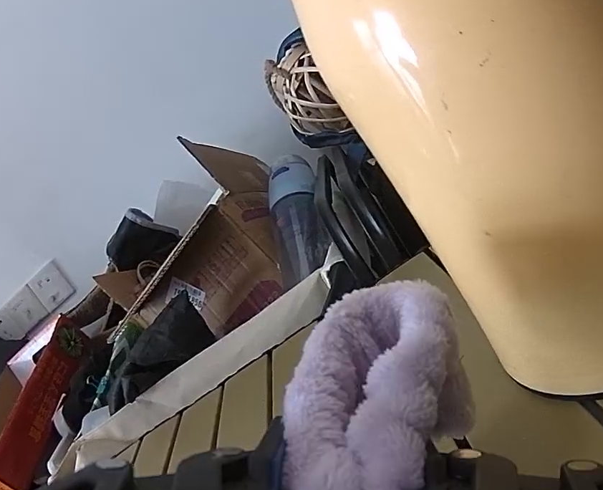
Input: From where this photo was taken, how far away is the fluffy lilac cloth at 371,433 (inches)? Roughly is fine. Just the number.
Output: 4
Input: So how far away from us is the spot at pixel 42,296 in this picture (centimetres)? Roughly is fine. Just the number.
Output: 109
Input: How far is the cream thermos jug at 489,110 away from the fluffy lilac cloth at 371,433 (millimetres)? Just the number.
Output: 120
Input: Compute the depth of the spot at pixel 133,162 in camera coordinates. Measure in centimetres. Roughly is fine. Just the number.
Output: 104
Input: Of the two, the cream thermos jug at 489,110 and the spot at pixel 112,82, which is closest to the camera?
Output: cream thermos jug at 489,110
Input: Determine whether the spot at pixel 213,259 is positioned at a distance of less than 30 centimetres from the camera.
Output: nope
